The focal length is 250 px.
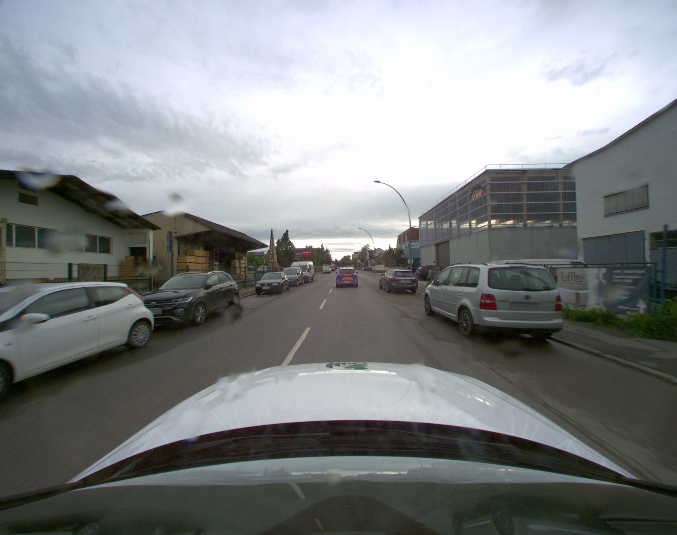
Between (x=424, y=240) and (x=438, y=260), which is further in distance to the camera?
(x=424, y=240)

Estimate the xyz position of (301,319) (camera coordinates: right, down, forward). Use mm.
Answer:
(-1234, 1576, 7498)

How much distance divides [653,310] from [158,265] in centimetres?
3087

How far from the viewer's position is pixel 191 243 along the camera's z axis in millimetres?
26923

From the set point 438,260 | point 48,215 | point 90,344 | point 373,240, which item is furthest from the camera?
point 373,240

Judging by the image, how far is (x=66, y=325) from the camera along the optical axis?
3.97 meters

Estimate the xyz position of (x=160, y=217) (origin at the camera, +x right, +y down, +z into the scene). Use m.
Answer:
(-17.58, -4.60, 24.39)

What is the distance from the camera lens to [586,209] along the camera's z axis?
18869 mm

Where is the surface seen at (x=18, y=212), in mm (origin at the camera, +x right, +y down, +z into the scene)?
(-17492, -2861, 13667)

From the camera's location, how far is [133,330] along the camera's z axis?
5.16 metres

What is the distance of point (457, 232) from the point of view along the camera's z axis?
37.2 meters

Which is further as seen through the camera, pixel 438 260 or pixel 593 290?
pixel 438 260

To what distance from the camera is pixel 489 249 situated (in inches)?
1151

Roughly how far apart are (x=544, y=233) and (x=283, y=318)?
33.1 m

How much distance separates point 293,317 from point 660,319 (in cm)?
857

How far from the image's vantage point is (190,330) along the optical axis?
6.92m

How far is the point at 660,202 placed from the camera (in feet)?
47.7

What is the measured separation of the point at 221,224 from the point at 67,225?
722 inches

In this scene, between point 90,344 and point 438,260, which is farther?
point 438,260

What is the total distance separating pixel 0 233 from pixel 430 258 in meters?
50.0

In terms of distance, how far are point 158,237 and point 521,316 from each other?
29.0m

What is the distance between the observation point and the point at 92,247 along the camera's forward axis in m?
17.8

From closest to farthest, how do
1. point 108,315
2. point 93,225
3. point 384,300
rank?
point 108,315 < point 384,300 < point 93,225
